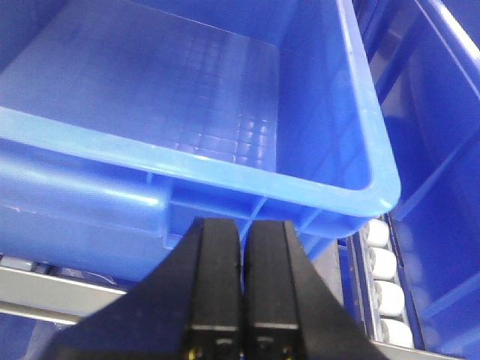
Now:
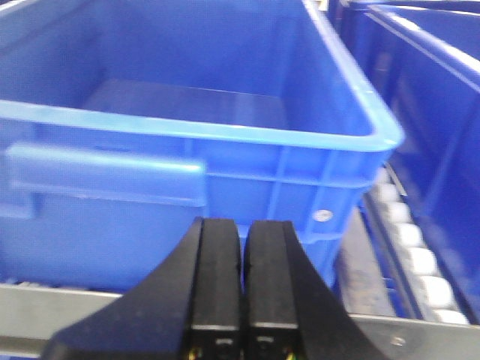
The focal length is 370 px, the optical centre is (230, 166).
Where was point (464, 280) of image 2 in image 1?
[420, 296]
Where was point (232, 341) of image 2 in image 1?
moved
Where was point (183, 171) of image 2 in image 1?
[140, 203]
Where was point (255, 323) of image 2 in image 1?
moved
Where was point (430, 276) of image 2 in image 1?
[389, 282]
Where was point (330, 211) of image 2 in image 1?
hidden
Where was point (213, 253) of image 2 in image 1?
on the gripper
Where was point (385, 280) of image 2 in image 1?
[343, 277]
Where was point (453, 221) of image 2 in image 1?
[425, 236]
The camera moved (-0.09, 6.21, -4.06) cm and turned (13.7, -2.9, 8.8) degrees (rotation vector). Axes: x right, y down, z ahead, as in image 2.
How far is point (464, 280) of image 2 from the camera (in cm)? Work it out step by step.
Same point in image 1: (420, 296)
Lens distortion: small
With the camera's turn undone = (420, 296) rotated by (-13.7, 2.9, -8.8) degrees = (496, 374)
Parallax in y = 374 - 280 = 94 px
Pixels from centre = 374 - 166 = 208 px
Depth = (focal length * move down - pixels from centre * move ahead) / parallax = (370 * 6.21 - 208 * (-4.06)) / 94 = (2297.7 - (-844.48)) / 94 = 3142.18 / 94 = 33.4 cm
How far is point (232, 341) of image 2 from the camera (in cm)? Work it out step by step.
Same point in image 1: it moved, so can't triangulate
Depth by eye ≈ 7.7 cm
